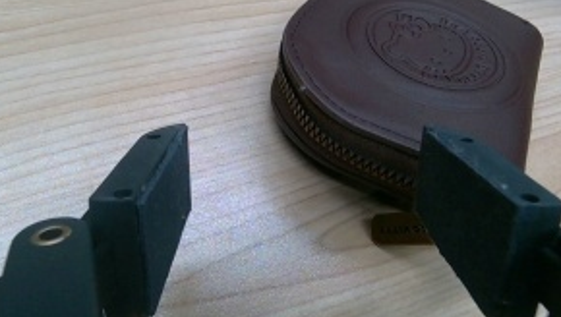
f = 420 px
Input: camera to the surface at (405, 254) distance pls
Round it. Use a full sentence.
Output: The distance between the lens and the surface at (405, 254) is 14 centimetres.
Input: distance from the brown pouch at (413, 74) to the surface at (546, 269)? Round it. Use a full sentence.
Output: The actual distance between the brown pouch at (413, 74) and the surface at (546, 269) is close to 8 centimetres.
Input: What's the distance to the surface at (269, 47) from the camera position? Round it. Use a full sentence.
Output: From where the picture was taken, the surface at (269, 47) is about 18 centimetres away.
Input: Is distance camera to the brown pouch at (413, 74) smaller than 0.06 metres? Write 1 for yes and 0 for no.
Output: 0
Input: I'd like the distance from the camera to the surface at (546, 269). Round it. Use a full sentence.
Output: The camera sees the surface at (546, 269) at a depth of 7 centimetres.
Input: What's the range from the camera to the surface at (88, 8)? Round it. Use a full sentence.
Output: Relative to the camera, the surface at (88, 8) sits at a depth of 17 centimetres.
